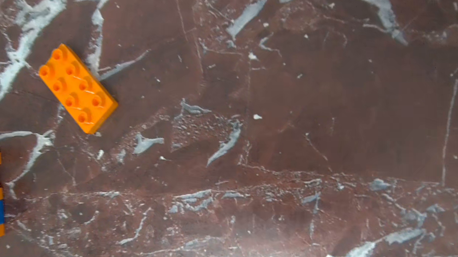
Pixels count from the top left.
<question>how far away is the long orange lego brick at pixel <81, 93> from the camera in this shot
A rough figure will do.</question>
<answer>It's 8 inches away.</answer>
